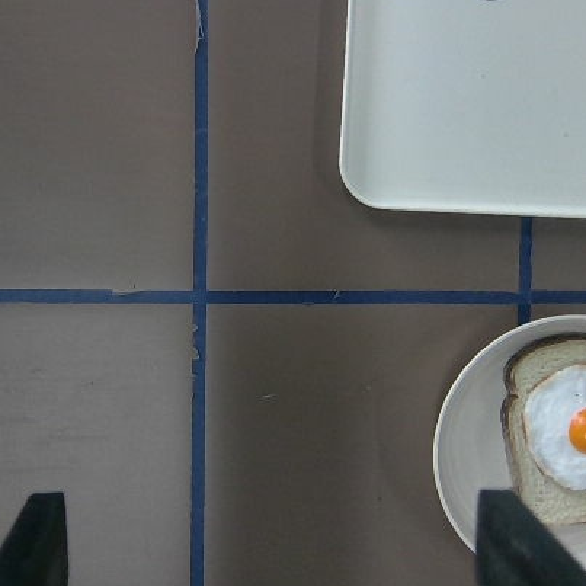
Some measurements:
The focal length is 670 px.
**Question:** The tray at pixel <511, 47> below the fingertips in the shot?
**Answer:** No

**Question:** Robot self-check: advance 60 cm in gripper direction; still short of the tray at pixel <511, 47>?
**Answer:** No

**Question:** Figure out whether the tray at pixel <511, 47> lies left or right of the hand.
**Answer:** right

